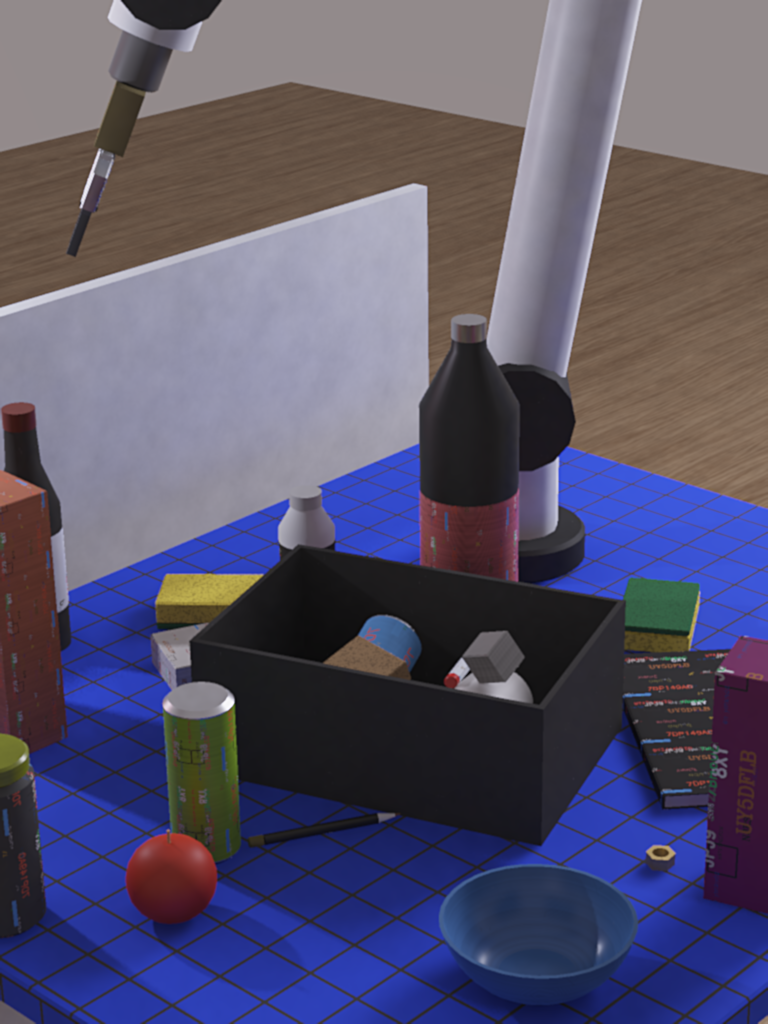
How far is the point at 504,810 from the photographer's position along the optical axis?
1.654 m

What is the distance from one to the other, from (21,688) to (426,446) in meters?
0.403

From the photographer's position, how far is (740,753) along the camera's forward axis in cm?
152.4

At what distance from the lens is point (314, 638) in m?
1.909

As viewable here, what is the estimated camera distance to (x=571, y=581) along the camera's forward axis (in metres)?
2.084

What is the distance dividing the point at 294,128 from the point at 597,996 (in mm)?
5949

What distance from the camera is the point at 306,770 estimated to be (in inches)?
67.64

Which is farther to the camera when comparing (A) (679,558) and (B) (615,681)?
(A) (679,558)

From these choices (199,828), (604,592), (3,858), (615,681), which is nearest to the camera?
(3,858)

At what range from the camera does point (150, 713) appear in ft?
6.087

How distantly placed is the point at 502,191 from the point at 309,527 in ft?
14.963

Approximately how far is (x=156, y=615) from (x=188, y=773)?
41.4cm

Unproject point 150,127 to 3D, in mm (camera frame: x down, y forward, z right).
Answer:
(-1293, 7231, -785)

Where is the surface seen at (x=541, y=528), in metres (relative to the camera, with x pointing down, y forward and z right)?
(0.016, 2.091, 0.153)

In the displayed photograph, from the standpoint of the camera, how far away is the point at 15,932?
1.547 meters

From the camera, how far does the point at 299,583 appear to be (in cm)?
188.7

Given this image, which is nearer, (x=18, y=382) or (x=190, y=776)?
(x=190, y=776)
